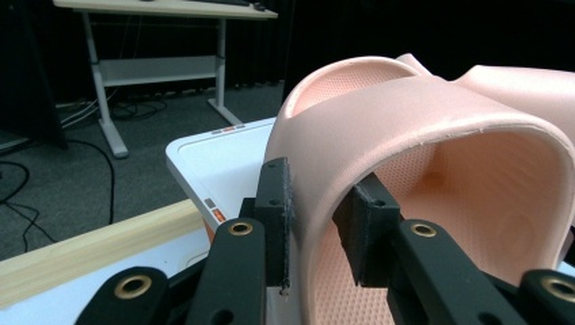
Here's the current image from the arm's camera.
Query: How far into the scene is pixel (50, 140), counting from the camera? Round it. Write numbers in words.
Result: one hundred thirty-four centimetres
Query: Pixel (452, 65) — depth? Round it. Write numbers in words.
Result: one hundred twenty-eight centimetres
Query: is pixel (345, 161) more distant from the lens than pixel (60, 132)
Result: no
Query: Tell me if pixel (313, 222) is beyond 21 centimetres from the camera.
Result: no
